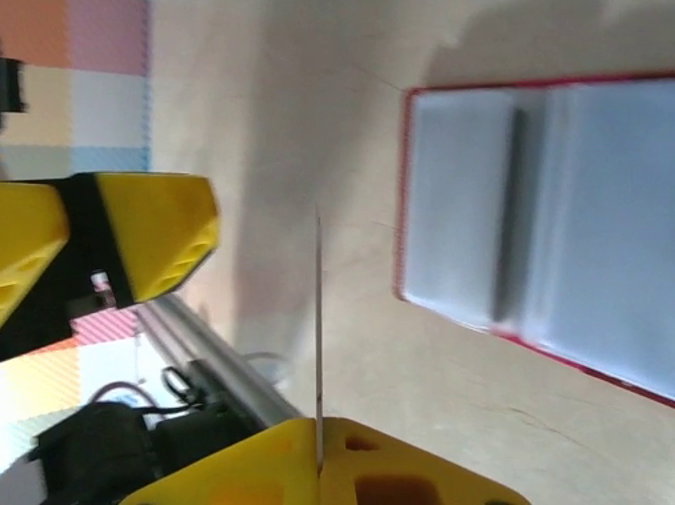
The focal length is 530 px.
**Which is farther away in this picture, the holder located at (x=586, y=223) or the spot at pixel (x=280, y=380)?**
It's the spot at pixel (x=280, y=380).

**Tell me the distance from the camera to the spot at pixel (x=18, y=295).**
Somewhere near 139 mm.

**Which is nearer in depth, the spot at pixel (x=632, y=172) or the spot at pixel (x=102, y=447)?**
It looks like the spot at pixel (x=632, y=172) is nearer.

**Need the camera-distance difference: the spot at pixel (x=144, y=159) minus the spot at pixel (x=278, y=241).**
Roughly 287 mm.

**Looking at this photo, what's the depth of the spot at pixel (x=542, y=29)?**
The depth is 200 mm.

**Could you work out the distance between the holder located at (x=586, y=223) and the spot at pixel (x=542, y=29)?**
Around 76 mm, point to point.

